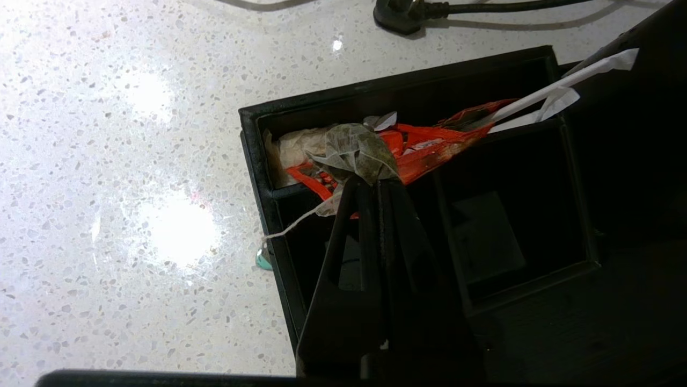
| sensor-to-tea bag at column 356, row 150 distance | 13.2 cm |
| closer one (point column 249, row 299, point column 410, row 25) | point column 249, row 299 |
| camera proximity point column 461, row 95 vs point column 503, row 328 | point column 461, row 95 |
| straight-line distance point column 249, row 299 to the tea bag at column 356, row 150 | 13.4 cm |
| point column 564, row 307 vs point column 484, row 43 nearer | point column 564, row 307 |
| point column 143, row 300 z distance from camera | 20.8 cm |
